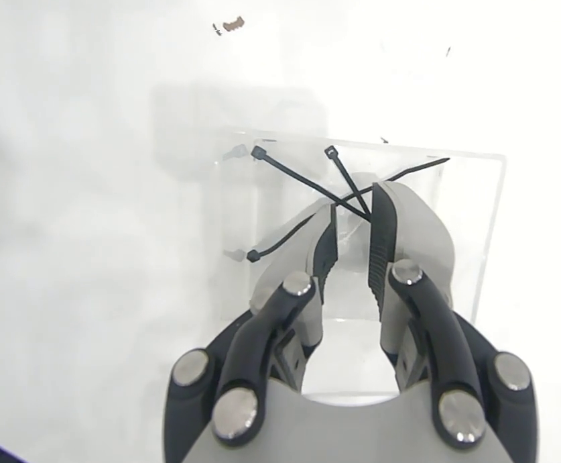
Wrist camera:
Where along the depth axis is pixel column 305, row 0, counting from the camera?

Seen from the camera, pixel column 305, row 0 lies at a depth of 112 millimeters.

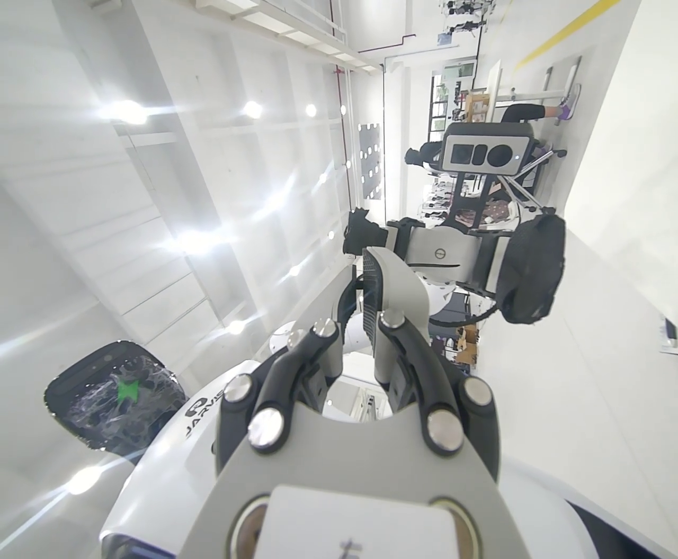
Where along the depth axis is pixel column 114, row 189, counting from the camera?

Seen from the camera, pixel column 114, row 189 lies at a depth of 2438 millimeters.

